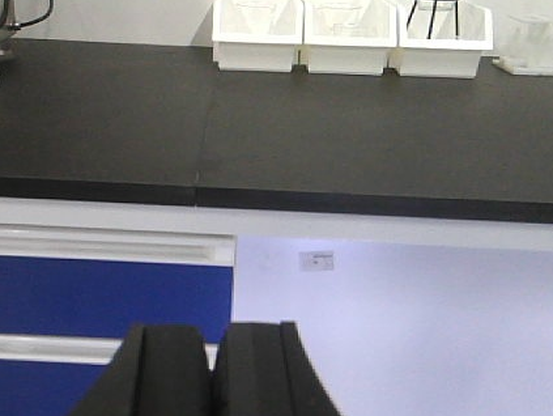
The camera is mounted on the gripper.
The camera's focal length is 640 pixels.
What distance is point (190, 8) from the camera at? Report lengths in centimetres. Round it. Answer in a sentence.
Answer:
The camera is 129 cm from point (190, 8).
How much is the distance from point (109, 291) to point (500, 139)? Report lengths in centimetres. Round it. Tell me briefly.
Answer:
Approximately 52 cm.
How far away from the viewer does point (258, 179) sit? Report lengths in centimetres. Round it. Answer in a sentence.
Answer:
It's roughly 68 cm from the lens.
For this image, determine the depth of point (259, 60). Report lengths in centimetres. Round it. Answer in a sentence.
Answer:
I'd say 113 cm.
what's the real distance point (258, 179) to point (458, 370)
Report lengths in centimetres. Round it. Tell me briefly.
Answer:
73 cm or so.
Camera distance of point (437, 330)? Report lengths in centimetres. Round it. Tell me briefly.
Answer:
Somewhere near 119 cm.
